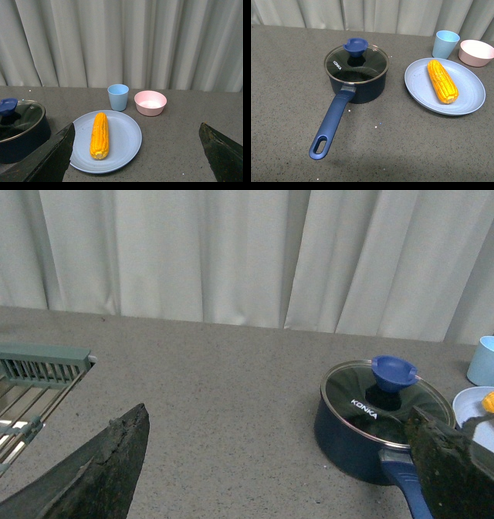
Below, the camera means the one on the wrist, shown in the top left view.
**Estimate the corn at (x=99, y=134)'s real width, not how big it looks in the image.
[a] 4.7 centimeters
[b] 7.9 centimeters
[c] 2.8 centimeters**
a

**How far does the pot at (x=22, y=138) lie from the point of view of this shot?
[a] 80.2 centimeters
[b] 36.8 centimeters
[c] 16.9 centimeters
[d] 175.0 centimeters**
b

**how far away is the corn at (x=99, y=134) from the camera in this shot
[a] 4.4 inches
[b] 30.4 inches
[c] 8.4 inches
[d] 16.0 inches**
d

